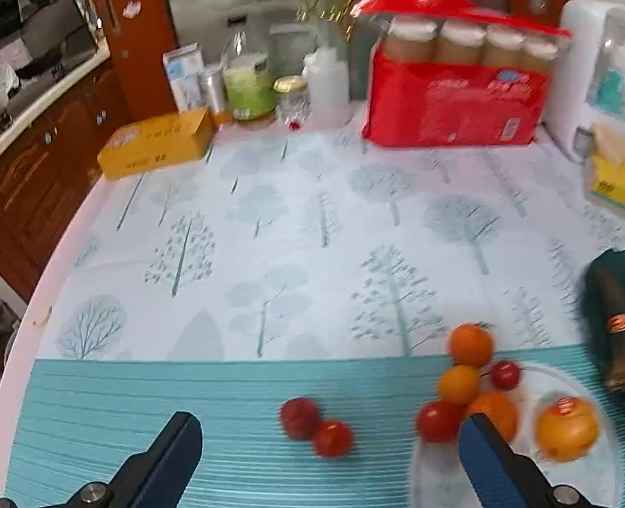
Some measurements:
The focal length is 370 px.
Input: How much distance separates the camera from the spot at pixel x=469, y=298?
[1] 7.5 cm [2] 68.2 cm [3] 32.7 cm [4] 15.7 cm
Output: 3
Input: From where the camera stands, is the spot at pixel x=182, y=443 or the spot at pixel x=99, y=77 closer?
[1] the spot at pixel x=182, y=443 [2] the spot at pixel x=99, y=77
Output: 1
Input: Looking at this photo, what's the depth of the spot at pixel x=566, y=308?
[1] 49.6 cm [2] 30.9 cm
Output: 2
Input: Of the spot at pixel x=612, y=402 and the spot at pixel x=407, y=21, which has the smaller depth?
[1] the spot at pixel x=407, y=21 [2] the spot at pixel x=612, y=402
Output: 2
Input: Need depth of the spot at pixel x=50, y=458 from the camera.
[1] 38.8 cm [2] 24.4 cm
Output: 2
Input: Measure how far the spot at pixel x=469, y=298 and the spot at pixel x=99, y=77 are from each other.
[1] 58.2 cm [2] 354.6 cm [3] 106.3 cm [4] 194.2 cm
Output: 4
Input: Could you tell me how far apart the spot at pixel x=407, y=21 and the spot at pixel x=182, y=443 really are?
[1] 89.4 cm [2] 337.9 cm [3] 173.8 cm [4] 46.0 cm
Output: 4
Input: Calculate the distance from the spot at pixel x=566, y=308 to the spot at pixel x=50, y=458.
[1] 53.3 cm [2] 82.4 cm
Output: 1
